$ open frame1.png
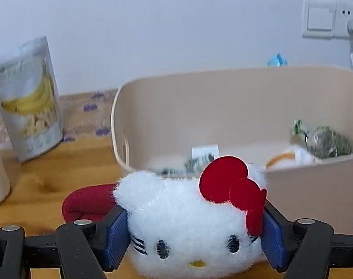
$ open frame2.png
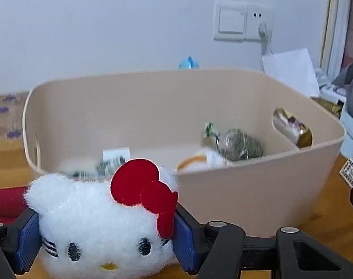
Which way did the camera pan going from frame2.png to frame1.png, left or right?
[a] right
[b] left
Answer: [b]
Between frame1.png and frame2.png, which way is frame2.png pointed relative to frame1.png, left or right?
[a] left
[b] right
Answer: [b]
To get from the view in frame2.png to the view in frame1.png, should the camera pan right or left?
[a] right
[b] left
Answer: [b]
